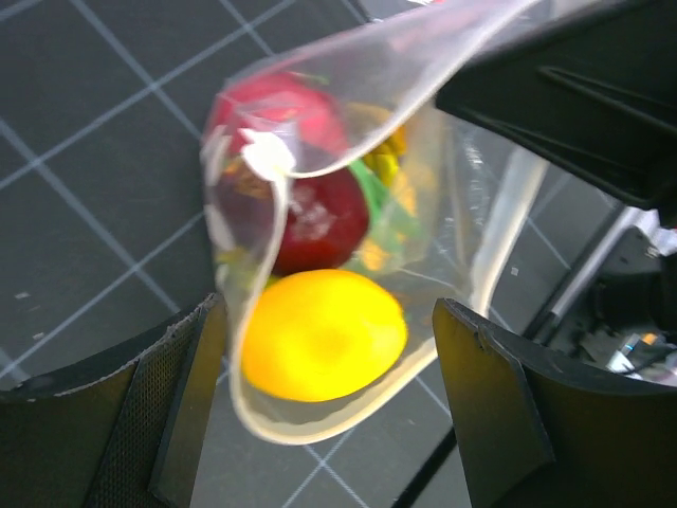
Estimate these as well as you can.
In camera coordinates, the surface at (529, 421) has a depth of 78 mm.
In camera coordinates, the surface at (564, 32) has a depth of 121 mm.
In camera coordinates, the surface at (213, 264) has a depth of 338 mm.
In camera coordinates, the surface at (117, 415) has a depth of 74 mm.
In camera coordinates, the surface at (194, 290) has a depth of 330 mm.
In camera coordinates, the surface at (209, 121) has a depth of 355 mm.
